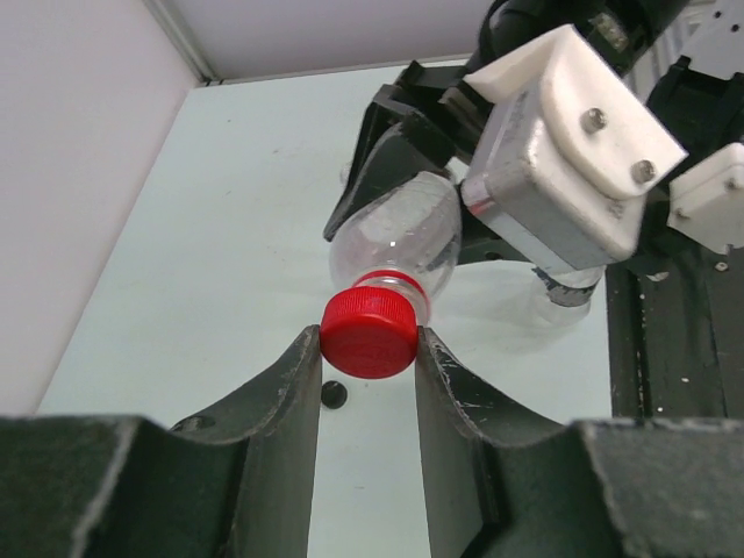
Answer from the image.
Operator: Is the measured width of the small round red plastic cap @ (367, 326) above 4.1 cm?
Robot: no
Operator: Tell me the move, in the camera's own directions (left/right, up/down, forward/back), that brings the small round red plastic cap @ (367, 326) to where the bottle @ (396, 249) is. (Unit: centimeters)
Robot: right by 1.1 cm, up by 2.7 cm, forward by 4.8 cm
